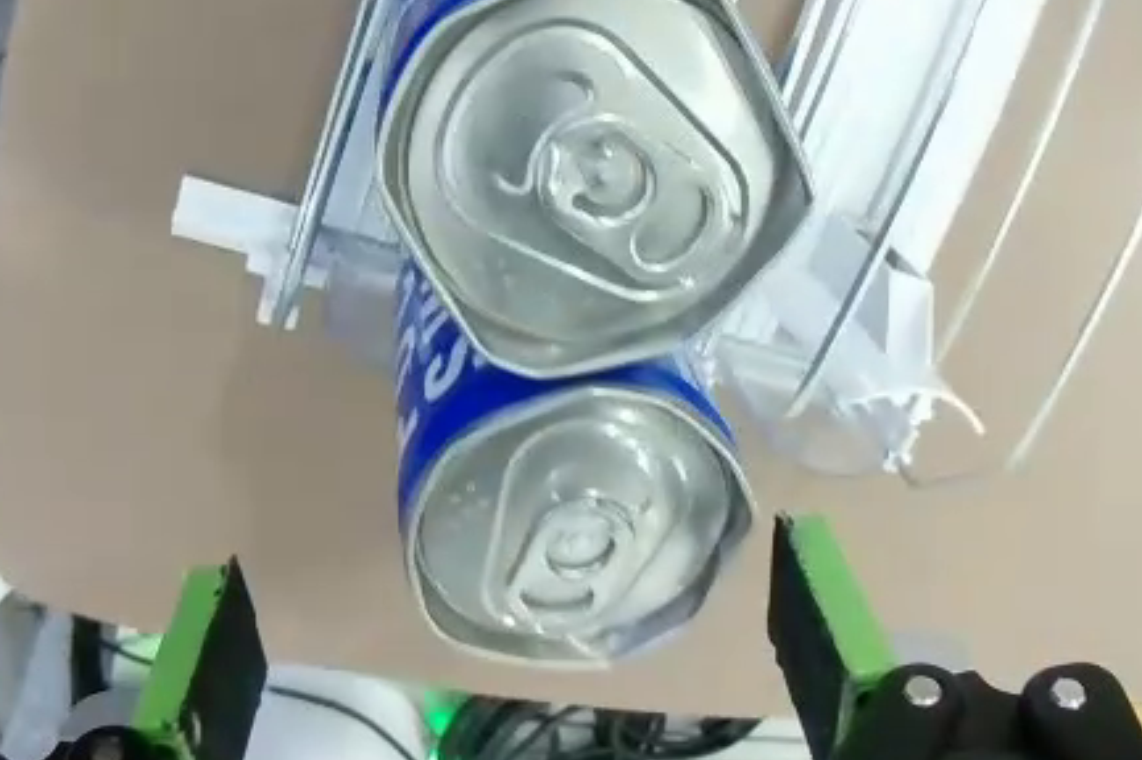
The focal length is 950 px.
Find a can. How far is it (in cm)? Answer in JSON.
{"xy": [592, 170], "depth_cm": 10.9}
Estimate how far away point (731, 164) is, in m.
0.111
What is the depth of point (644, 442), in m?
0.127
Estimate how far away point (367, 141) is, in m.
0.240
